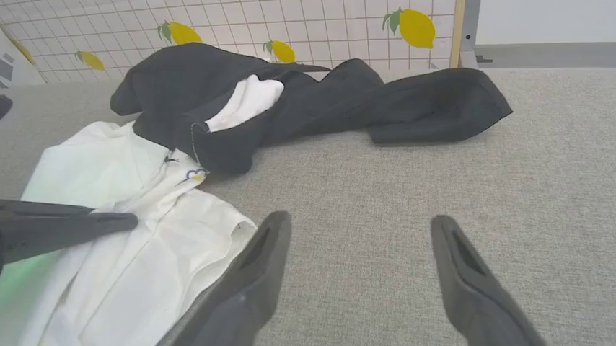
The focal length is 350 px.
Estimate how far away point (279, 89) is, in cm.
28.8
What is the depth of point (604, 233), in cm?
20.9
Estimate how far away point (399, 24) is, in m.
0.76
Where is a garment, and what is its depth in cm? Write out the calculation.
Pixel: (435, 107)
Endpoints: (111, 99), (476, 133)
Apparent size = √((476 − 111)² + (133 − 99)²) = 367 px
True size ≈ 30.3 cm
Depth = focal length × true size ÷ apparent size = 350 × 30.3 ÷ 367 = 28.9 cm
